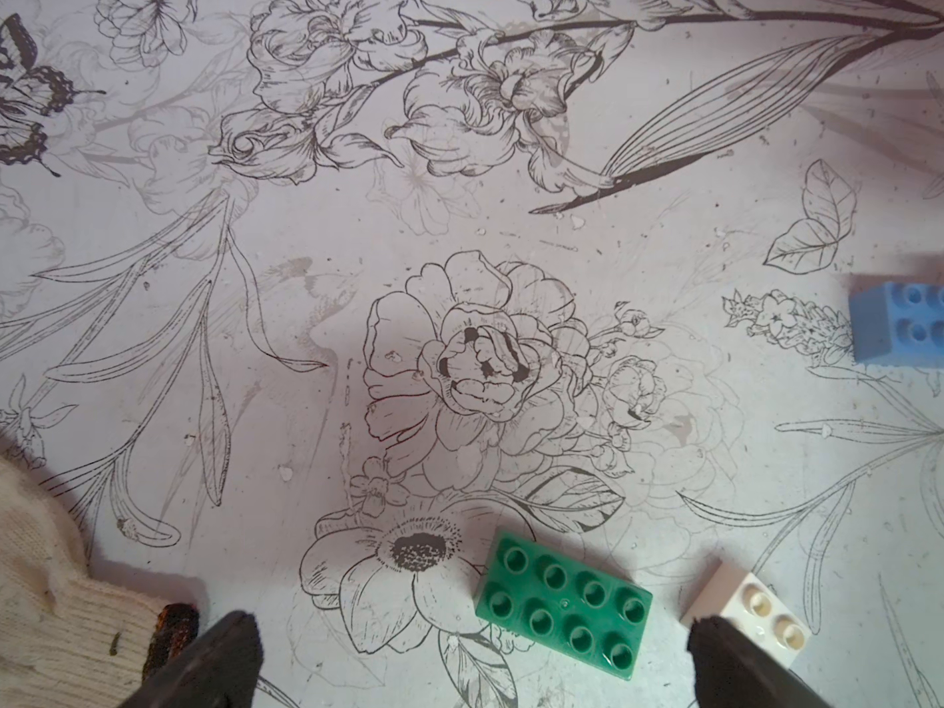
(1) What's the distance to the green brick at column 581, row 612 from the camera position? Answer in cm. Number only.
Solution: 17.3
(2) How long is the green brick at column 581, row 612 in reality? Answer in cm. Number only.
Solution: 6.4
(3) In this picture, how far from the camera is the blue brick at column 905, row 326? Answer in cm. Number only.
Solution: 19.9
